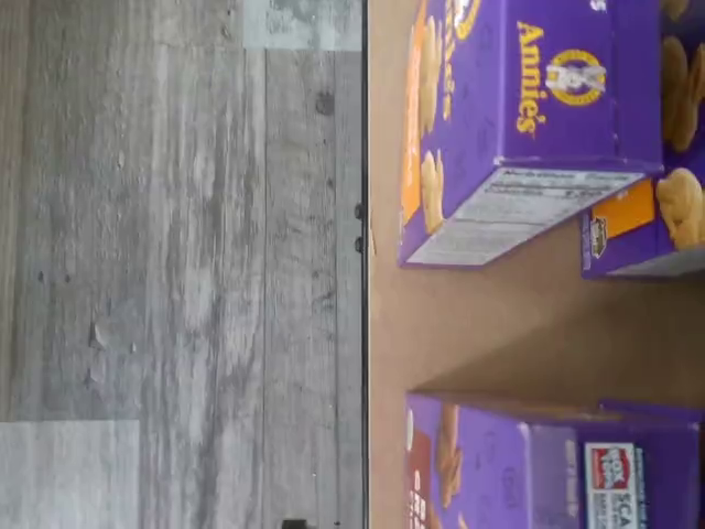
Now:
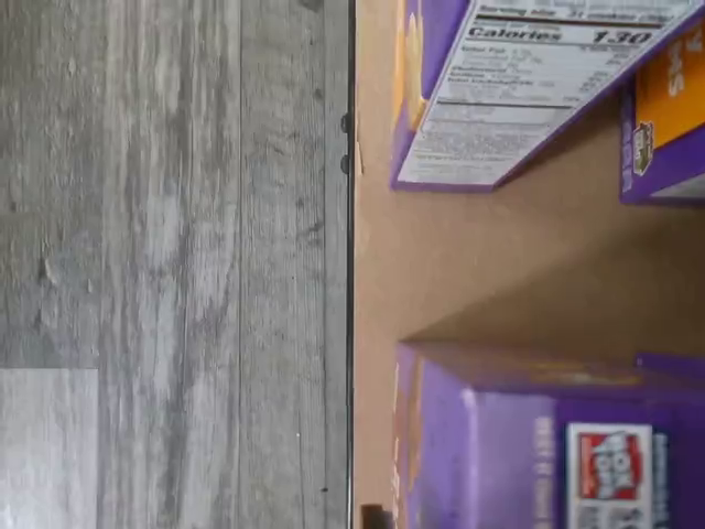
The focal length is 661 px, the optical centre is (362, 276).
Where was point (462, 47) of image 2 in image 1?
[478, 196]
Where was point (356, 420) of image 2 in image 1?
[372, 459]
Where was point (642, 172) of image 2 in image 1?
[599, 255]
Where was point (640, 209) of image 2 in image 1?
[597, 284]
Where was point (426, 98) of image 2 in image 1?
[446, 218]
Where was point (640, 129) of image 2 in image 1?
[596, 222]
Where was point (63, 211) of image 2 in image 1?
[112, 282]
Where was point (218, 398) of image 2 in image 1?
[245, 443]
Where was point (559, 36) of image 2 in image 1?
[542, 193]
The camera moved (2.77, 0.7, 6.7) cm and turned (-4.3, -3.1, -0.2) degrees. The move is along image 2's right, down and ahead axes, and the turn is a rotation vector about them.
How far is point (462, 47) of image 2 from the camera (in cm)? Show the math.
Match in image 1: (478, 196)
Lens distortion: small
With the camera's turn undone = (478, 196) rotated by (4.3, 3.1, 0.2) degrees = (517, 144)
Disparity in y = 144 − 47 = 97 px
Pixels from centre = 144 − 276 = -132 px
Depth = (focal length × move down − pixels from centre × move ahead) ÷ disparity = (661 × 0.7 − (-132) × 6.7) ÷ 97 = (462.7 − (-884.4)) ÷ 97 = 1347.1 ÷ 97 = 13.9 cm
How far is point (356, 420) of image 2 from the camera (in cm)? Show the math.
Match in image 1: (372, 459)
Lens distortion: small
With the camera's turn undone = (372, 459) rotated by (4.3, 3.1, 0.2) degrees = (407, 407)
Disparity in x = 407 − 356 = 51 px
Pixels from centre = 407 − 362 = 45 px
Depth = (focal length × move right − pixels from centre × move ahead) ÷ disparity = (661 × 2.77 − 45 × 6.7) ÷ 51 = (1830.97 − 301.5) ÷ 51 = 1529.47 ÷ 51 = 30.0 cm
